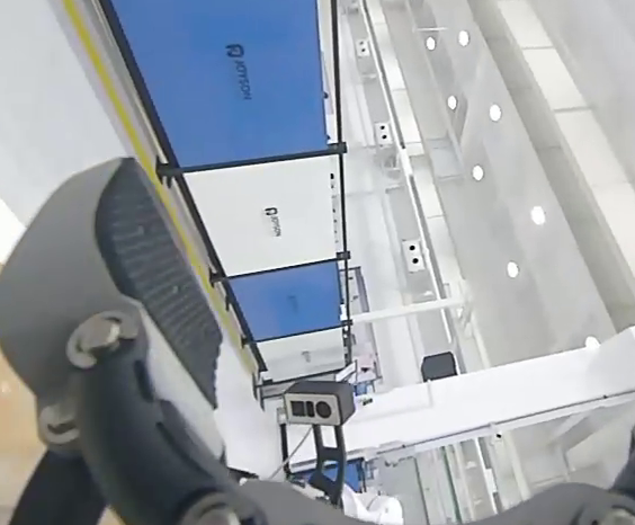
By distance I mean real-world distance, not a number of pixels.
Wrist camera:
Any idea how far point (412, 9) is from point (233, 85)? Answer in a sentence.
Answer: My estimate is 5.9 meters.
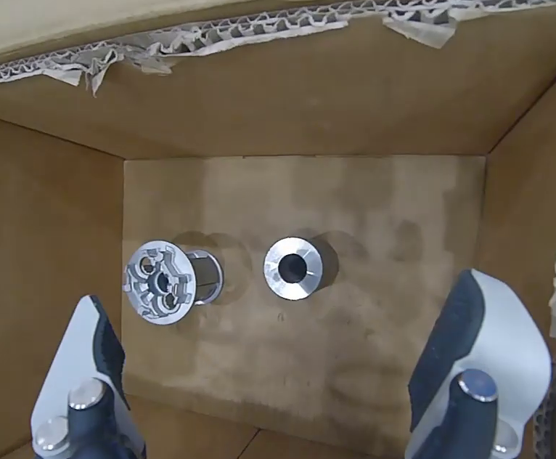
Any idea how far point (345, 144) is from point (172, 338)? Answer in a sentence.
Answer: My estimate is 0.2 meters.
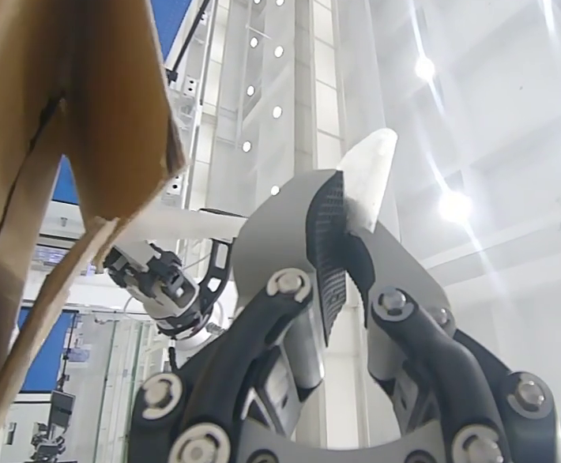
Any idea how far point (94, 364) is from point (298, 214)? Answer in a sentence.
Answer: My estimate is 7.7 meters.
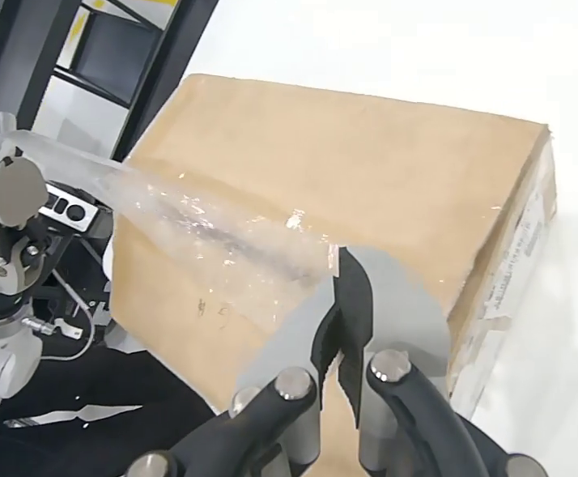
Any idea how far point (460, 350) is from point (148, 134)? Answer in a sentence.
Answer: My estimate is 0.3 meters.
